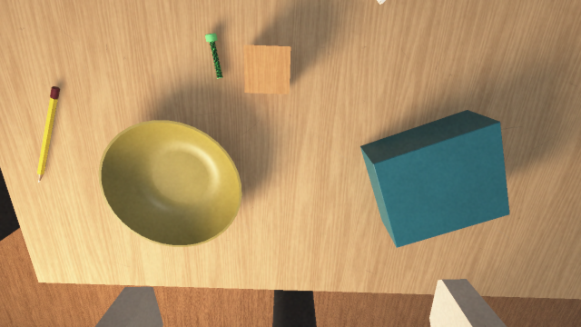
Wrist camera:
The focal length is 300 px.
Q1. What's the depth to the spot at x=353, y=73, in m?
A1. 0.354 m

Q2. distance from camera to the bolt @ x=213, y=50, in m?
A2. 0.335 m

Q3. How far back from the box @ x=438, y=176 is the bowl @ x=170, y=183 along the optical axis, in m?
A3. 0.065 m

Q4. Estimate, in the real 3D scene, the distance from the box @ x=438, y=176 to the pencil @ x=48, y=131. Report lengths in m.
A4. 0.470 m

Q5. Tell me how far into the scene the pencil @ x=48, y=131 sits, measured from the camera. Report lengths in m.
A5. 0.368 m

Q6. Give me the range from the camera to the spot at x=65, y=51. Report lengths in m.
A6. 0.341 m

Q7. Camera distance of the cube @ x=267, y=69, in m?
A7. 0.306 m

